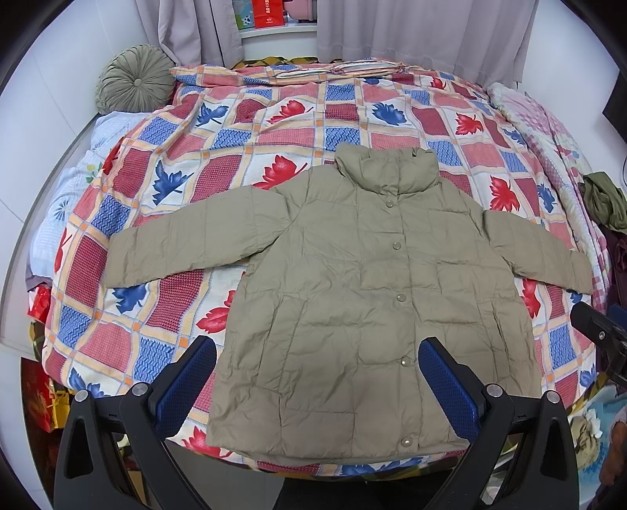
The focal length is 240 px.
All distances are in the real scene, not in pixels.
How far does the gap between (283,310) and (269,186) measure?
300 mm

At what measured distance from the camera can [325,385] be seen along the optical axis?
31.3cm

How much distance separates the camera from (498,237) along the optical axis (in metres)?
0.409

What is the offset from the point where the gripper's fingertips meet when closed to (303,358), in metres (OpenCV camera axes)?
(-0.017, 0.096, 0.204)

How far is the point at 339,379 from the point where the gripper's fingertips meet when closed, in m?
0.224

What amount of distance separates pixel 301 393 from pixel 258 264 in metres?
0.226

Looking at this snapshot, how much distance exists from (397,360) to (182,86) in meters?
1.100

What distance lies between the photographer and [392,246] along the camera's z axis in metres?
0.424

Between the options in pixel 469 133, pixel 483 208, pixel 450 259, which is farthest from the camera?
pixel 469 133

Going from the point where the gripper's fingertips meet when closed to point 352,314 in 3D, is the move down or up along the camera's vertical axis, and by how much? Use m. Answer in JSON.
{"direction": "down", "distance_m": 0.035}

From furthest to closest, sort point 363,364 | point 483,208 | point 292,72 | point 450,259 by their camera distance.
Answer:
point 292,72 → point 483,208 → point 450,259 → point 363,364

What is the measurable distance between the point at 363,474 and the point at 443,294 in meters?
0.325

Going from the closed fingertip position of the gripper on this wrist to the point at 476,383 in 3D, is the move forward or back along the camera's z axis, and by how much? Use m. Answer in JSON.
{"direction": "back", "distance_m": 0.062}

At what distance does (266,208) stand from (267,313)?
0.660 ft

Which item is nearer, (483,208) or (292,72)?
(483,208)

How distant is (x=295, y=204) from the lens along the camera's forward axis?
1.523 ft

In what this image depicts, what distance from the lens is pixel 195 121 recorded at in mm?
584

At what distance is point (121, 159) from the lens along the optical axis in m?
0.456

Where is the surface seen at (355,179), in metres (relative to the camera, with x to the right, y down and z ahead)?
(0.084, -0.185, 0.481)

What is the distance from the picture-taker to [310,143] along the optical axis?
0.550 meters

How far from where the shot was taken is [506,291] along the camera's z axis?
366 mm

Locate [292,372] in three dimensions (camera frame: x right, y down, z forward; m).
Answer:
(-0.034, 0.150, 0.327)

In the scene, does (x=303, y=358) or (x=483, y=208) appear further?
(x=483, y=208)

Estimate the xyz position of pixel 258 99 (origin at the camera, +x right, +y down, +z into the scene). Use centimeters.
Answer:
(-17.5, -51.9, 60.2)

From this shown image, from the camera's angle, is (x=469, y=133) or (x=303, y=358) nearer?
(x=303, y=358)

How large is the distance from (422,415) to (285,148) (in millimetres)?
608

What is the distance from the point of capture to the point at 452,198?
457mm
